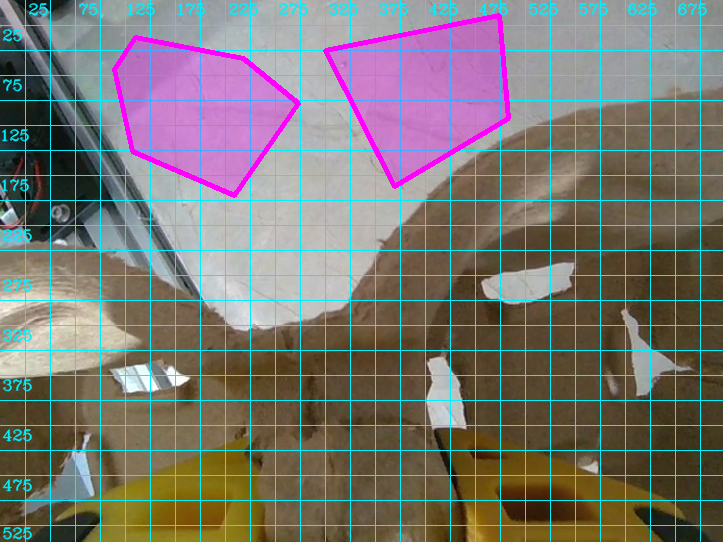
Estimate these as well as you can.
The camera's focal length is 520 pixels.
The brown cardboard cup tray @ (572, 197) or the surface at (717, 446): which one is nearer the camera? the brown cardboard cup tray @ (572, 197)
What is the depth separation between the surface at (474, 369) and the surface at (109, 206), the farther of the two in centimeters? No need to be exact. 27 cm
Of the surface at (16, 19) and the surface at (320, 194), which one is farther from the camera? the surface at (16, 19)
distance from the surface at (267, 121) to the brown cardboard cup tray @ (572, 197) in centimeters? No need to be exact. 32 cm
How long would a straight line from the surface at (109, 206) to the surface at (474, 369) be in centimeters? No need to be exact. 35 cm
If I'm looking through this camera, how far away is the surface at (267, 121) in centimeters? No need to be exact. 37 cm
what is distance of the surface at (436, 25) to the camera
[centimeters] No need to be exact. 35 cm
